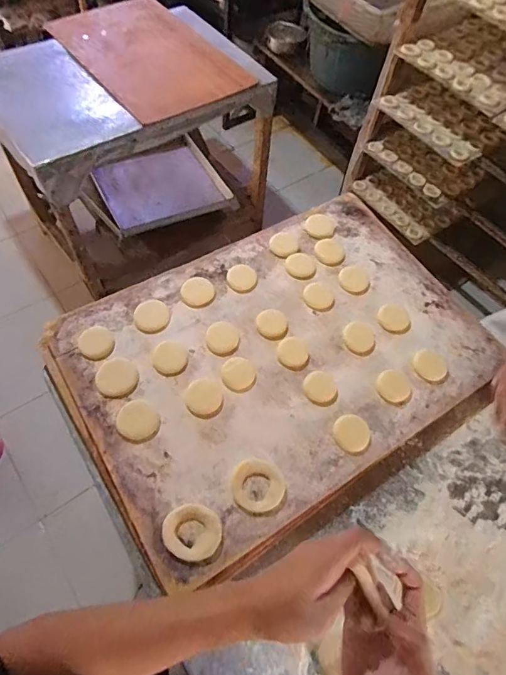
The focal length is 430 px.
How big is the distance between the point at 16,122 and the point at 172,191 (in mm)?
950

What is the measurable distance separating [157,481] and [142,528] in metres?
0.057

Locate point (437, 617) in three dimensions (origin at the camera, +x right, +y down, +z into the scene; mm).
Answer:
(224, 339, 520)

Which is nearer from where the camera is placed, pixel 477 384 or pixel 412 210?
pixel 477 384

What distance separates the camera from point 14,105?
1.265 meters

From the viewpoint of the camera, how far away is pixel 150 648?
1.212 ft

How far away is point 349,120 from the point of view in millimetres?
1853

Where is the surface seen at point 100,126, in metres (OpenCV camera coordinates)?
(-0.462, -0.636, 1.296)

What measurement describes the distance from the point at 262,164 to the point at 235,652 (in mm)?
1647

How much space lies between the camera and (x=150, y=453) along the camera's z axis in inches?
22.49

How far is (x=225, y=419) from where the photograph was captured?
1.983 feet

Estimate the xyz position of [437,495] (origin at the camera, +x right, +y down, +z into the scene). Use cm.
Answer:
(26.1, 22.3, 60.7)

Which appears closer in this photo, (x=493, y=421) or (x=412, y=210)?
(x=493, y=421)

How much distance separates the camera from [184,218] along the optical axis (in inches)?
68.98

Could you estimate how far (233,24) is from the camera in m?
2.231

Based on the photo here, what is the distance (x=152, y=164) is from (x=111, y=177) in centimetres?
20.0

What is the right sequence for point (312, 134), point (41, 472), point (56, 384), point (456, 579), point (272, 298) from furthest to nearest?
point (312, 134)
point (41, 472)
point (272, 298)
point (56, 384)
point (456, 579)

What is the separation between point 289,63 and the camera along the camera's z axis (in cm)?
204.6

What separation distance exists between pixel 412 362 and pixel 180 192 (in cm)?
176.7

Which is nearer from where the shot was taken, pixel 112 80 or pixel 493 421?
pixel 493 421

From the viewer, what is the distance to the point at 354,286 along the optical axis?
73.0 centimetres

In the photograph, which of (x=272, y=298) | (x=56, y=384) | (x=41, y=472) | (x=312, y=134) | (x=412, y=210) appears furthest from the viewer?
(x=312, y=134)

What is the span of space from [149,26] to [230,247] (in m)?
1.275
